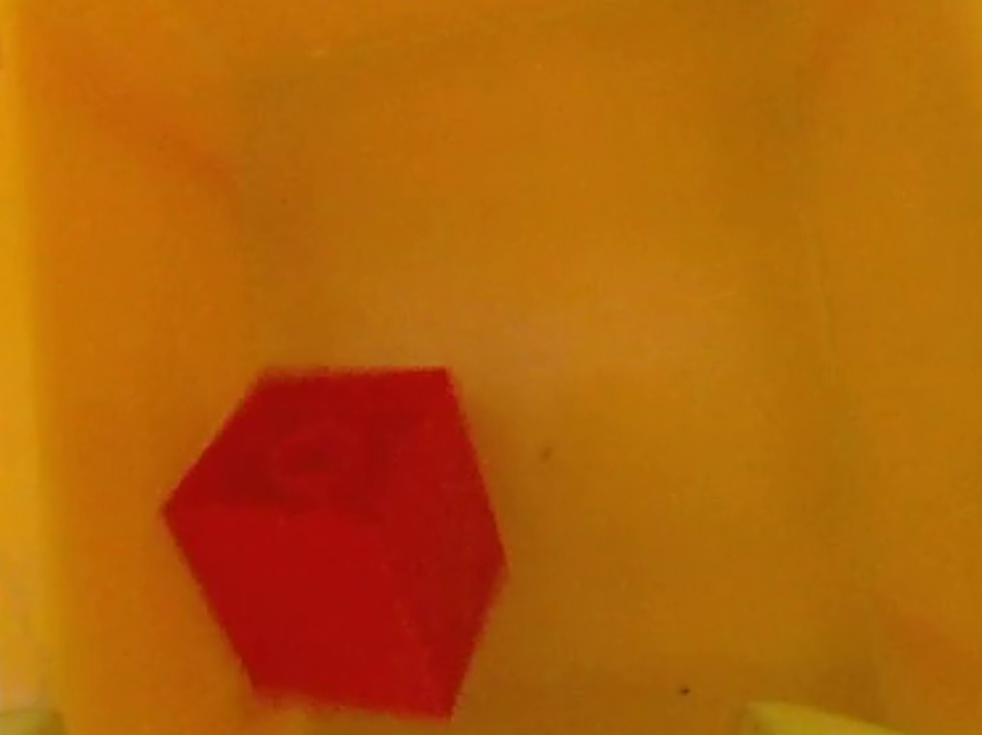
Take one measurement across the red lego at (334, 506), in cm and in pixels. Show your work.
Real span ≈ 4.8 cm
Edge pixels: (334, 372), (334, 707)
Apparent span = 707 − 372 = 335 px
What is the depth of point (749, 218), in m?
0.175
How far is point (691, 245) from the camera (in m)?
0.177
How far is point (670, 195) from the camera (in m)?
0.178
